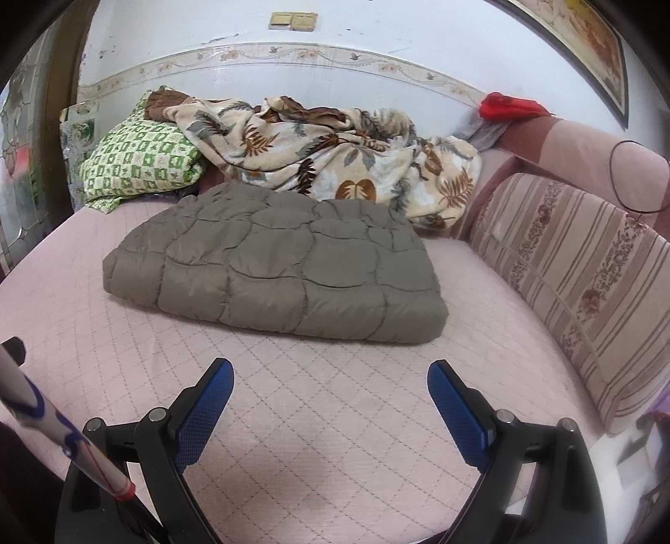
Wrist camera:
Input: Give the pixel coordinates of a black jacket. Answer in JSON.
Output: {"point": null}
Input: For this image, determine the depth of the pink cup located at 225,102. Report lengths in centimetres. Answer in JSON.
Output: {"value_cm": null}
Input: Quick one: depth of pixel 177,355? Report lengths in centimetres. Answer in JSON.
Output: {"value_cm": 28.0}
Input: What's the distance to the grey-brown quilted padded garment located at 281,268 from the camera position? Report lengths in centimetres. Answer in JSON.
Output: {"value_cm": 32.3}
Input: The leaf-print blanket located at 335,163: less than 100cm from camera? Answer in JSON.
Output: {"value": true}
